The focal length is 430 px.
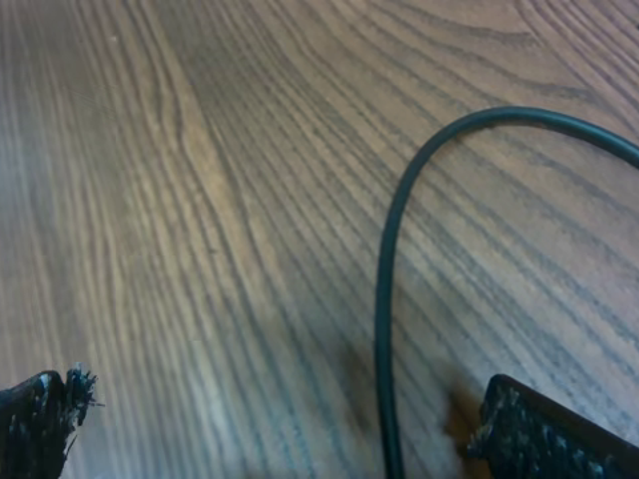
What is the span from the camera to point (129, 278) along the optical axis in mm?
149

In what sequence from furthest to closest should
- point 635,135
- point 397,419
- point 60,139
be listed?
point 60,139
point 635,135
point 397,419

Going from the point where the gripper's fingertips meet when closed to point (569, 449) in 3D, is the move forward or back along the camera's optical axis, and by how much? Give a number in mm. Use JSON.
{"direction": "back", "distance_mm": 24}

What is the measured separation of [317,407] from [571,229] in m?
0.094

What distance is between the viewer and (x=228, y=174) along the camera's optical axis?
0.159 m

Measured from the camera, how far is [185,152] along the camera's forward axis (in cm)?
16.5

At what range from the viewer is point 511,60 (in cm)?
16.2

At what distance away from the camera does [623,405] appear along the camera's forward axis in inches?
4.70

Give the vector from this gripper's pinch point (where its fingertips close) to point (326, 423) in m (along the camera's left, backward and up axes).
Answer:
(-0.010, -0.031, -0.019)

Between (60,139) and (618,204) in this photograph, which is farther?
(60,139)

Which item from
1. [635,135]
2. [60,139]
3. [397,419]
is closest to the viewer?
[397,419]

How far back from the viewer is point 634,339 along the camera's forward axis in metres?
0.125

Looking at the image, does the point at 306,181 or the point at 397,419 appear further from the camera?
the point at 306,181

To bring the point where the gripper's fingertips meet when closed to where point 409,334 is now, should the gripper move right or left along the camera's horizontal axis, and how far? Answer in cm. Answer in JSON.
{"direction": "right", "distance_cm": 3.5}

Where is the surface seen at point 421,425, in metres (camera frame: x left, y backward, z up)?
(-0.028, -0.123, -0.052)

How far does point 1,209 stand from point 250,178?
108mm

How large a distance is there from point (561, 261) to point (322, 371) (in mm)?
78

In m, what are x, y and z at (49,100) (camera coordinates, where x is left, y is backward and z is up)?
(0.123, -0.186, 0.063)

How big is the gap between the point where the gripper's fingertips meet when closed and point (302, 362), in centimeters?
3.8

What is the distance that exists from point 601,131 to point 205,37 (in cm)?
15.6

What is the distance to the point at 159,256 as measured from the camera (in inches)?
5.94

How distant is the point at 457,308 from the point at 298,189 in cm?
6.5

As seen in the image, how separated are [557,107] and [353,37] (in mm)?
79

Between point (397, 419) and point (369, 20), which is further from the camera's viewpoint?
point (369, 20)

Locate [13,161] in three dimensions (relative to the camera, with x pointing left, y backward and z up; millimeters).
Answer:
(133, -176, 34)

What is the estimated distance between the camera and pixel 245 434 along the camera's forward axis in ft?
0.417

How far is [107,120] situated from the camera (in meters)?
0.177
